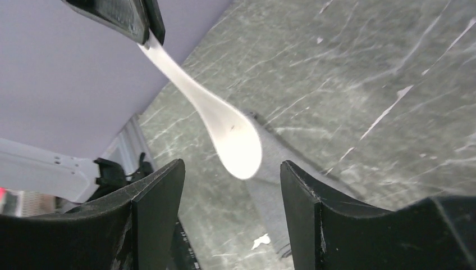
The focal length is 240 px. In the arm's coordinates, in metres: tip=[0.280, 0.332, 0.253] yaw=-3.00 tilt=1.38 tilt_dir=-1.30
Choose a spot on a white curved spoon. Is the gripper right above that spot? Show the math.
White curved spoon: pixel (230, 127)
Going straight down, the gripper lands at: (254, 175)
Gap right in the image ~ -0.010 m
Gap up in the image ~ 0.034 m
Image right, in the arm's axes = (cos(yaw), sin(yaw)) = (cos(-3.00), sin(-3.00)) = (-0.990, -0.141)
Image up, in the arm's axes = (-sin(yaw), cos(yaw)) = (0.141, -0.990)
Move = gap right * image right + gap up * image up = -0.010 * (-0.990, -0.141) + 0.034 * (0.141, -0.990) = (0.015, -0.032) m
Goal = tip + move = (0.280, 0.332) + (0.015, -0.032) = (0.295, 0.300) m
Distance to move = sqrt(0.015**2 + (-0.032)**2) = 0.035 m
Lined up (within 0.02 m)? 0.035 >= 0.02, so no
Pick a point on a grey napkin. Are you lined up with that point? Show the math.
Grey napkin: pixel (263, 185)
Going straight down, the gripper lands at: (254, 175)
Gap right in the image ~ -0.099 m, after correcting for the viewing angle (in raw pixels, the point is right of the landing spot)
Gap up in the image ~ 0.050 m, after correcting for the viewing angle (in raw pixels, the point is below the landing spot)
Image right, in the arm's axes = (cos(yaw), sin(yaw)) = (cos(-3.00), sin(-3.00)) = (-0.990, -0.141)
Image up, in the arm's axes = (-sin(yaw), cos(yaw)) = (0.141, -0.990)
Move = gap right * image right + gap up * image up = -0.099 * (-0.990, -0.141) + 0.050 * (0.141, -0.990) = (0.105, -0.036) m
Goal = tip + move = (0.280, 0.332) + (0.105, -0.036) = (0.385, 0.296) m
Distance to move = sqrt(0.105**2 + (-0.036)**2) = 0.111 m
Lined up (within 0.02 m)? 0.111 >= 0.02, so no
